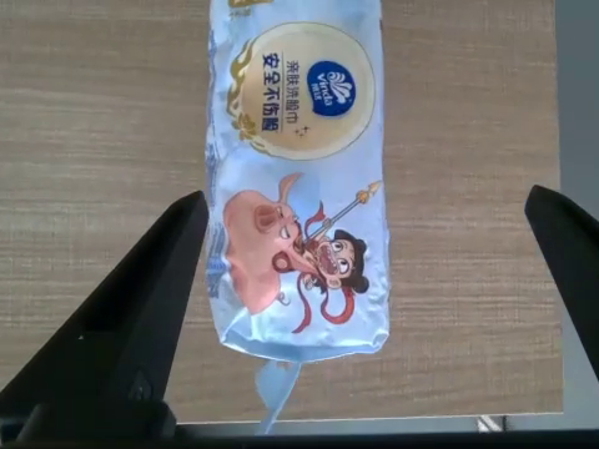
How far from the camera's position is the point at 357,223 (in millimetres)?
154

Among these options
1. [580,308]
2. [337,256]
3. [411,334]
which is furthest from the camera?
[411,334]

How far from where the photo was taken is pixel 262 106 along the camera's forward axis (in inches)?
6.40

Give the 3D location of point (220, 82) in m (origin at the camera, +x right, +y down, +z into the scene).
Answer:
(-0.032, -0.058, 0.169)

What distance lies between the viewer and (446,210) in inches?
10.41

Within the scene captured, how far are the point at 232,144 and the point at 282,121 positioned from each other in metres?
0.022

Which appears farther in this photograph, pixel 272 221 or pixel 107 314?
pixel 272 221

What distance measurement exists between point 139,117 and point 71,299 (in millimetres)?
123

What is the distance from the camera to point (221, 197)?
0.164 metres

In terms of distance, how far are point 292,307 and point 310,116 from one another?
7.4 cm

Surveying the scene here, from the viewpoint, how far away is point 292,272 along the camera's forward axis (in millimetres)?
156

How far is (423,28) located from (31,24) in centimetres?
25.7

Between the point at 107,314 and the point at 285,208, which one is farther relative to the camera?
the point at 285,208

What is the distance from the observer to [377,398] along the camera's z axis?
0.258 metres

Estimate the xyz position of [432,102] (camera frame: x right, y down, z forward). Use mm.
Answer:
(90, -82, 268)

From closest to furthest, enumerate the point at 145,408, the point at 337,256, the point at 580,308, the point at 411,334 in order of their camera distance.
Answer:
1. the point at 145,408
2. the point at 580,308
3. the point at 337,256
4. the point at 411,334

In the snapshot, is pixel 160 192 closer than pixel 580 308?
No

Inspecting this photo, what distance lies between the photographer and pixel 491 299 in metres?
0.260

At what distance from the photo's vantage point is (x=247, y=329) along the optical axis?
0.159 m

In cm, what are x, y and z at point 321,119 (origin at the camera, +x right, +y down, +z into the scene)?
(0.9, -4.1, 15.8)

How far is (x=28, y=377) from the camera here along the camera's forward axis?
70 millimetres

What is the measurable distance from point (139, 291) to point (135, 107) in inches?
8.55

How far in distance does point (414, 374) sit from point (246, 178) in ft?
0.589
